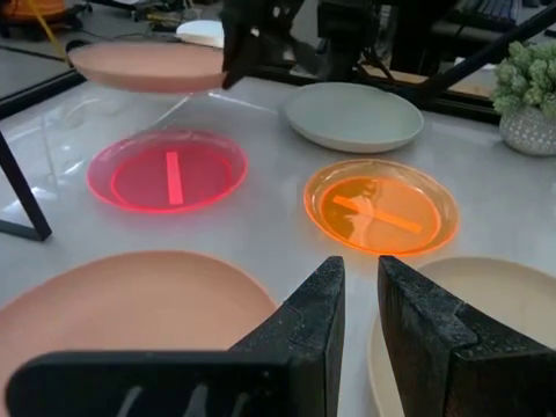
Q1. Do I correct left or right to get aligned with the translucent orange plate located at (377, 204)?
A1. right

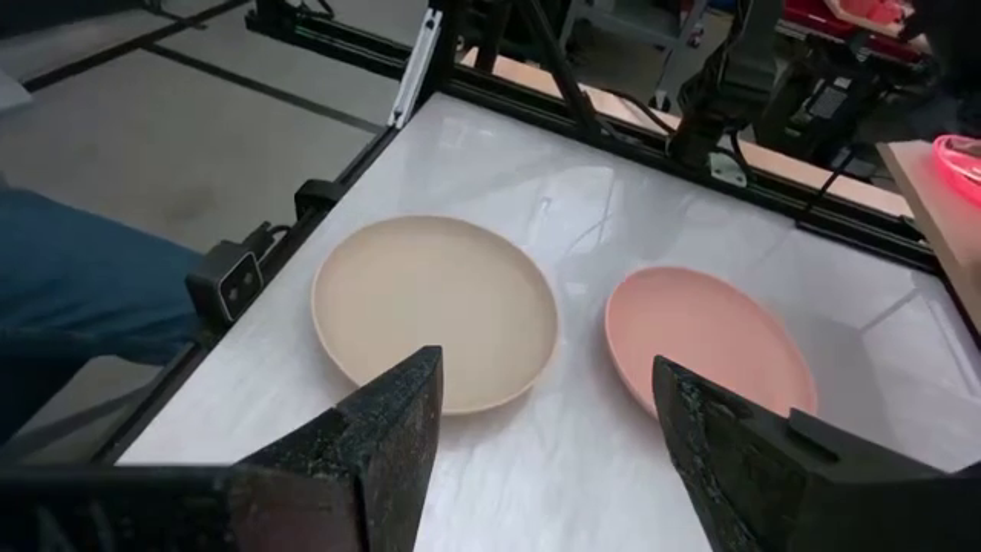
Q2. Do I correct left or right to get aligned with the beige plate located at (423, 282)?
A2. left

